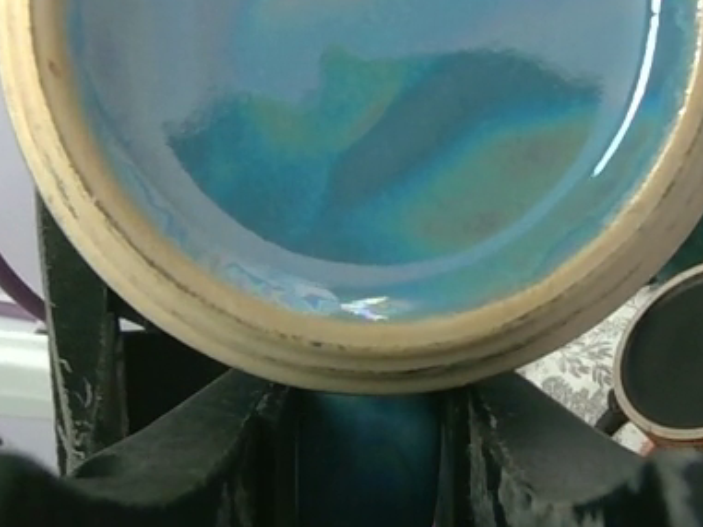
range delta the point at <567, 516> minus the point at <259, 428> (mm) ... -32
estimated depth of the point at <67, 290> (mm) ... 226
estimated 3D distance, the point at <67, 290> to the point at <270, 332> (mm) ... 157
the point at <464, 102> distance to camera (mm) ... 88
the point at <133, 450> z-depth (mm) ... 81
